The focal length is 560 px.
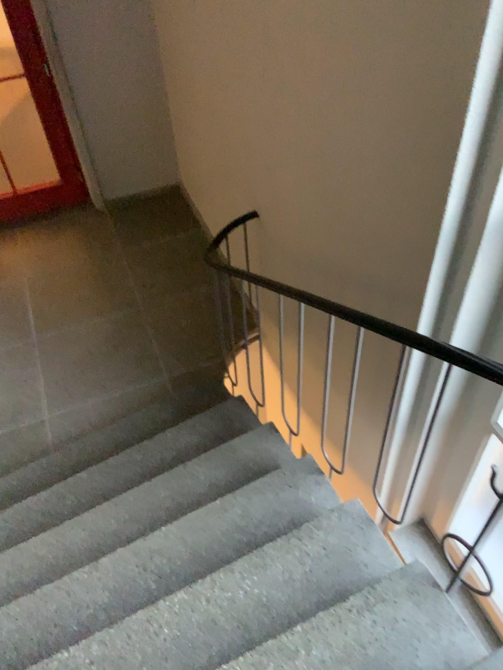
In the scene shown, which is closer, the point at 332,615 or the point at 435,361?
the point at 332,615

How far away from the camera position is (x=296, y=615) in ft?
5.79

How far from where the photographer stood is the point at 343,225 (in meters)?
2.05

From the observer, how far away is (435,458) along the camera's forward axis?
226 cm

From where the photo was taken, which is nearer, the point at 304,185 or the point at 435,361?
the point at 435,361

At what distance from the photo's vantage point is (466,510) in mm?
2561

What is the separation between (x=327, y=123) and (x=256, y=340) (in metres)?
0.98

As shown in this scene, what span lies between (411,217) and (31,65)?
349cm

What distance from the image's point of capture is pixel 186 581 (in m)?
2.01

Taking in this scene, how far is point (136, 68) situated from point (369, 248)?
3.02 meters

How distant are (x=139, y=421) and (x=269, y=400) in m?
0.87

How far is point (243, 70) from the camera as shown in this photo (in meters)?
2.56

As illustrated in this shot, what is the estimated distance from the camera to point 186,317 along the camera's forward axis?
3.79 meters

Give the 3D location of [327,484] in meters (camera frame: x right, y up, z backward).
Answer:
(0.30, -0.61, -2.19)

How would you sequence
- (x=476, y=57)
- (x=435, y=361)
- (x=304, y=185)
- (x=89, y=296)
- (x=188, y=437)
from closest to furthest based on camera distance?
(x=476, y=57)
(x=435, y=361)
(x=304, y=185)
(x=188, y=437)
(x=89, y=296)

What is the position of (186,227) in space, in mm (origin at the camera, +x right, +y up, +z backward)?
(-518, 808, -4516)

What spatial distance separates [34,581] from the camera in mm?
2145

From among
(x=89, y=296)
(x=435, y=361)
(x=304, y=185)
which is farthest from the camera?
(x=89, y=296)

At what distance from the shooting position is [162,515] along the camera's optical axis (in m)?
2.32

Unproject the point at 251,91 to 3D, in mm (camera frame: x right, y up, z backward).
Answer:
(5, 1070, -2537)

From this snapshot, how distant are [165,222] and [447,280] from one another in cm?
329

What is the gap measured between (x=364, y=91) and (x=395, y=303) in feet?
2.16

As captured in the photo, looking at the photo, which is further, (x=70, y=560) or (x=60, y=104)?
(x=60, y=104)
